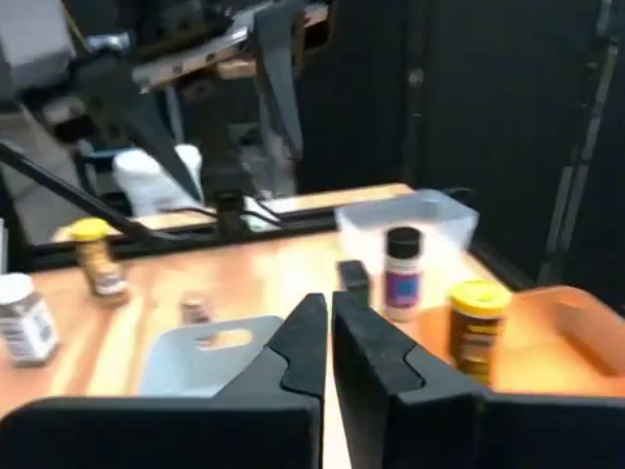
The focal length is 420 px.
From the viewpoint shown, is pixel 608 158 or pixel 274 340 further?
pixel 608 158

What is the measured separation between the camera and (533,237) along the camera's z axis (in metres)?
1.588

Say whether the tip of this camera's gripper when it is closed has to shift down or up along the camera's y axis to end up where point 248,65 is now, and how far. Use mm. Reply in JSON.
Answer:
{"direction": "up", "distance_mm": 117}

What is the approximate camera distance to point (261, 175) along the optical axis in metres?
3.028

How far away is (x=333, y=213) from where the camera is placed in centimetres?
80.4

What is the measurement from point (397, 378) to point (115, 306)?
60.2 cm

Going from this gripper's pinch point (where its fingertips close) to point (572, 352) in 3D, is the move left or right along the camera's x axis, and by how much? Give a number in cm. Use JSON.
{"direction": "right", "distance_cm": 27.3}

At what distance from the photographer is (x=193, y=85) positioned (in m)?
0.246

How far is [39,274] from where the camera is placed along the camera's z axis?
67.9 centimetres

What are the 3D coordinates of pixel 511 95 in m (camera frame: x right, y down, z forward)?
(0.619, -0.434, 1.353)

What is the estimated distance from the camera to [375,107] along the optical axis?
144.0 centimetres

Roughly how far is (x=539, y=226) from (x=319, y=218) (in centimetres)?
112.4

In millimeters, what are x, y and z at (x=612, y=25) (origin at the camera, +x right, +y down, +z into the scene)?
(878, -613, 1285)

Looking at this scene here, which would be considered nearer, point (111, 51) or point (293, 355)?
point (293, 355)

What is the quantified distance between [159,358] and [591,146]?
1.569 m

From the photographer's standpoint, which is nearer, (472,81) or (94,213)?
(94,213)

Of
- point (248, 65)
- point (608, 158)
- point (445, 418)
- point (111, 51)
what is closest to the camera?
point (445, 418)

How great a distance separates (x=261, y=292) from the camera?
603 millimetres

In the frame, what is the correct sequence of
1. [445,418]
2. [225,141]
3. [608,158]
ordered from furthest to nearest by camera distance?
1. [608,158]
2. [225,141]
3. [445,418]

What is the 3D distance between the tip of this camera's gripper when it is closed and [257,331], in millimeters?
333

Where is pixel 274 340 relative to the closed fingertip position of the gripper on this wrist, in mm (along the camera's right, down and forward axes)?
(-11, 0, -33)

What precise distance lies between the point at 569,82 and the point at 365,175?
691 mm

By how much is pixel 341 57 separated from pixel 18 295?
126.6cm

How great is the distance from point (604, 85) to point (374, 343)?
1.642 m

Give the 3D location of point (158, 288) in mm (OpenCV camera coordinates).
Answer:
(-233, 82, 622)

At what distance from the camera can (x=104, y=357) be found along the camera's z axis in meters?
0.491

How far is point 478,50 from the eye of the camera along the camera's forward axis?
1.287 metres
